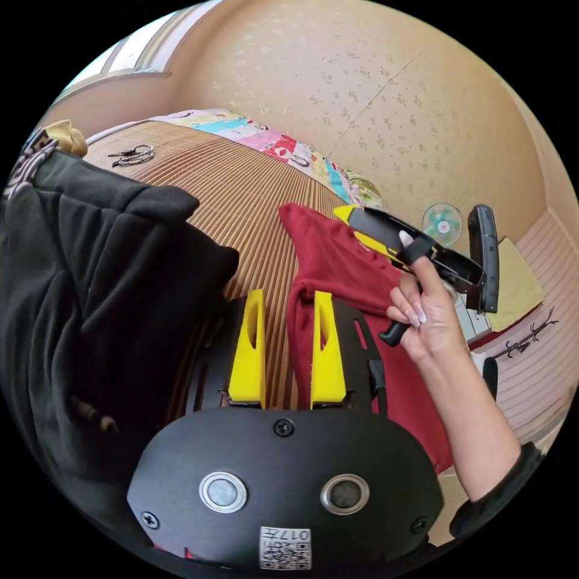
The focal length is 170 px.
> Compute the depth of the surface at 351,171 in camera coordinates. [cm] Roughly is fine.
104
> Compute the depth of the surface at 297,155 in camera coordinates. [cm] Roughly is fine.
68
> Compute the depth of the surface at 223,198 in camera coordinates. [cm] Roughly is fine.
26
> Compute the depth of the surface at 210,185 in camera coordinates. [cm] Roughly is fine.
26
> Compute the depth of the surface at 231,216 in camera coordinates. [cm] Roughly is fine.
24
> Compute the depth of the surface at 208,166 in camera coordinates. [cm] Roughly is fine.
29
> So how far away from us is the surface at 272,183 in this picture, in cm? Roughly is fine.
37
